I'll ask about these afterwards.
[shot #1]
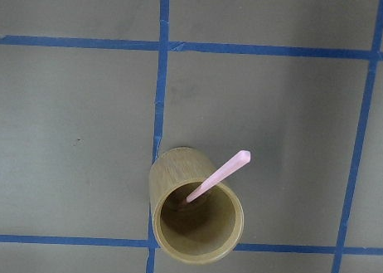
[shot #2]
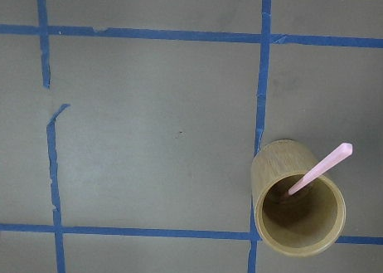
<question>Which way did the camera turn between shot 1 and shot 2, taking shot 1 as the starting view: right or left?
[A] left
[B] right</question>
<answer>[A]</answer>
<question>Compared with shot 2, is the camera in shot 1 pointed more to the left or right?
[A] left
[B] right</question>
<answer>[B]</answer>
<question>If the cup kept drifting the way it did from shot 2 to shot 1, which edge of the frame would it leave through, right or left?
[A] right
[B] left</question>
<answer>[B]</answer>
